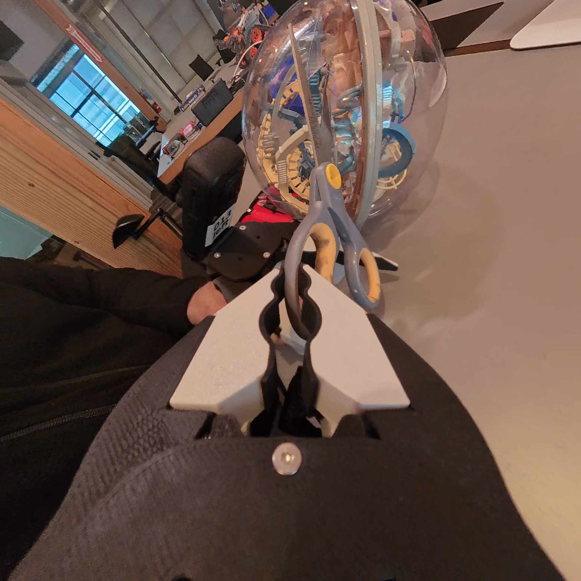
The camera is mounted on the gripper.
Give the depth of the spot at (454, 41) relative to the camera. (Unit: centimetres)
Approximately 40.5 centimetres.
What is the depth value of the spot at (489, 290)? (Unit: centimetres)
Maybe 19.6 centimetres.
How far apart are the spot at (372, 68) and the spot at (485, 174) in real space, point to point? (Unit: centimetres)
The distance is about 19.8 centimetres.
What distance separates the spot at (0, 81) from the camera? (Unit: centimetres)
Estimated at 344.7 centimetres.
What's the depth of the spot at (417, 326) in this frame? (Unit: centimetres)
Somewhere near 21.3 centimetres.
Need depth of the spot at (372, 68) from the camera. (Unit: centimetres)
The spot at (372, 68) sits about 13.1 centimetres away.
